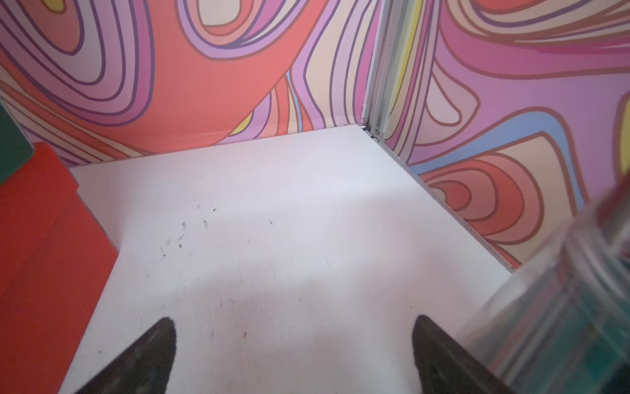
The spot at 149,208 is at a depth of 0.28 m.
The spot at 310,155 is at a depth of 0.38 m.
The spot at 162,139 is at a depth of 0.39 m.
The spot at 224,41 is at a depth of 0.34 m.
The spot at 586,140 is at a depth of 0.23 m.
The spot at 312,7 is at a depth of 0.35 m.
